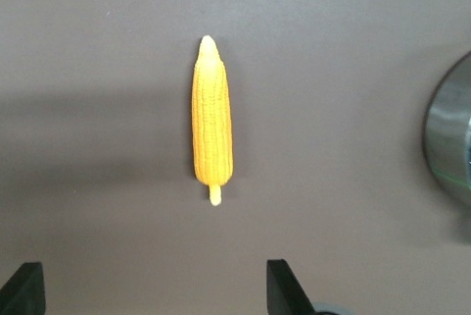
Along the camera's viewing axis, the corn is 18 in out.
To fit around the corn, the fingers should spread 2 in.
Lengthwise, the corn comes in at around 8 in.
